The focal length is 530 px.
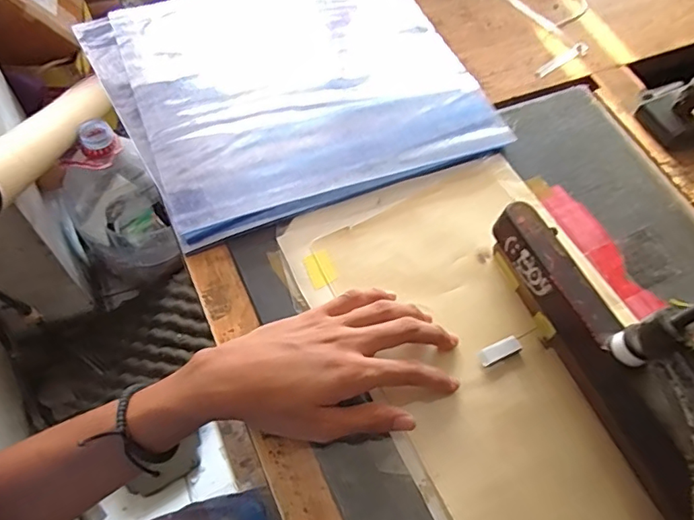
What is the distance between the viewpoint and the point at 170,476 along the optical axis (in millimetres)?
1124

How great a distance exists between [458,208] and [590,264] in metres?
0.117

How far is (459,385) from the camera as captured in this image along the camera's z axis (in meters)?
0.367

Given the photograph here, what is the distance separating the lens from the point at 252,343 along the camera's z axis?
13.76 inches

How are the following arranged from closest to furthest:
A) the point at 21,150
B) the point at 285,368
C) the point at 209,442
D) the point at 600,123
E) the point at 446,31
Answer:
the point at 285,368, the point at 600,123, the point at 446,31, the point at 21,150, the point at 209,442

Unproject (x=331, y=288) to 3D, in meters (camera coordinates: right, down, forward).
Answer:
(-0.012, 0.023, 0.406)

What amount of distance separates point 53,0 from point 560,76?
1.213 meters

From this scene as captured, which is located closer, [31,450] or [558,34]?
[31,450]

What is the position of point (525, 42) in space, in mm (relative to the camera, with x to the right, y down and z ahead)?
(194, -237, 592)

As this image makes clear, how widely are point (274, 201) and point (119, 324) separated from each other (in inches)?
38.64

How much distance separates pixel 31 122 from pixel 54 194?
337mm

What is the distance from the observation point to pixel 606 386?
36.9 centimetres

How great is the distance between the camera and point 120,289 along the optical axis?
4.354 ft

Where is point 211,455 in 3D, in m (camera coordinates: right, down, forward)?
(-0.303, 0.439, 1.146)

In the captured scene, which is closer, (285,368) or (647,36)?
(285,368)

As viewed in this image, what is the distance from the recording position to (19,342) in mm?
1190

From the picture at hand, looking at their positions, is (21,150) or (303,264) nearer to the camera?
(303,264)

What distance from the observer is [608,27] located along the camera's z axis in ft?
2.054

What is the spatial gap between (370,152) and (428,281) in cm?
12.7

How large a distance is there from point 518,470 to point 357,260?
190mm

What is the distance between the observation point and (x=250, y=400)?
32.5cm

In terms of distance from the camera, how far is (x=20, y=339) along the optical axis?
1.192m

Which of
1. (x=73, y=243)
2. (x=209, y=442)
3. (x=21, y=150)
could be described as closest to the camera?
(x=21, y=150)
